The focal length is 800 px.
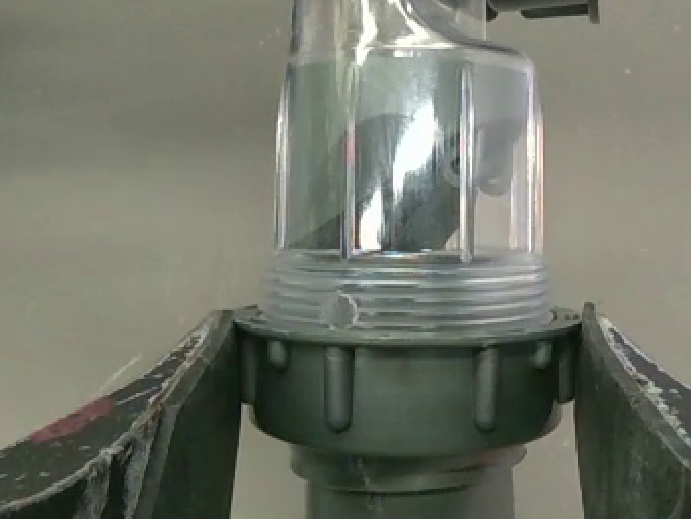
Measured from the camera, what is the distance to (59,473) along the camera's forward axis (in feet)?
0.27

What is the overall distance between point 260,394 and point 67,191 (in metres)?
0.30

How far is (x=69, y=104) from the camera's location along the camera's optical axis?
40.2 cm

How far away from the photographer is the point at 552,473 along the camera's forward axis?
90mm

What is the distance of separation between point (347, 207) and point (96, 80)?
0.31 metres

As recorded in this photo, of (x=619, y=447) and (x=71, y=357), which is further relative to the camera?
(x=71, y=357)

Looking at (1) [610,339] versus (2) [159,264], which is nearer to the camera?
(1) [610,339]

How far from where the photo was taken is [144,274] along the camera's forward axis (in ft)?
1.19

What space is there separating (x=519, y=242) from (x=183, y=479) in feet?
0.25

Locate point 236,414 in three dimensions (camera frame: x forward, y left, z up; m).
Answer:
(0.099, 0.013, -0.019)

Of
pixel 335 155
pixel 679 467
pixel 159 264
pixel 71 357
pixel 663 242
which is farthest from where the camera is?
pixel 663 242

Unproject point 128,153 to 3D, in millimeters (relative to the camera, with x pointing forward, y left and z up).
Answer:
(392, 103, 51)

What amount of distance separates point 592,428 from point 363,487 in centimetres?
4.6

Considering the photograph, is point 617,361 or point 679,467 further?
point 617,361

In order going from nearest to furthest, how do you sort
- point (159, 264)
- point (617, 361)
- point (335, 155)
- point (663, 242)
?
1. point (617, 361)
2. point (335, 155)
3. point (159, 264)
4. point (663, 242)

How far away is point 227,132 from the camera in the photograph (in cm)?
40.5

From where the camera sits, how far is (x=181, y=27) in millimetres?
434

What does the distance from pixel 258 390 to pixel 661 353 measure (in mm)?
317

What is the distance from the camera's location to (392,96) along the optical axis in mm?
133

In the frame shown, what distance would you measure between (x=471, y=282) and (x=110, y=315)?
25.3 centimetres

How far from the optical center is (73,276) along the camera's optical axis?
358 millimetres

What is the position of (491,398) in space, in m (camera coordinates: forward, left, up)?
(0.123, -0.023, -0.021)

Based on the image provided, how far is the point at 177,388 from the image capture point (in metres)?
0.11
